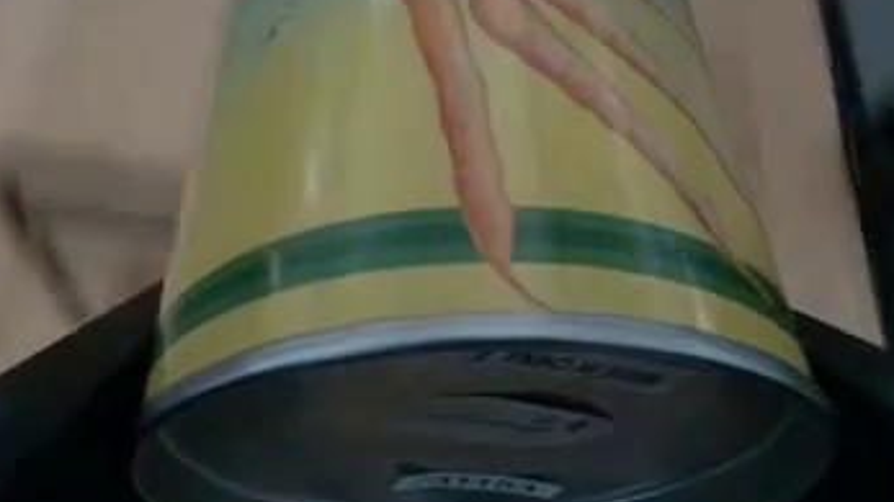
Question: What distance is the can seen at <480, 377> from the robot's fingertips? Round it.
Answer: 4 cm

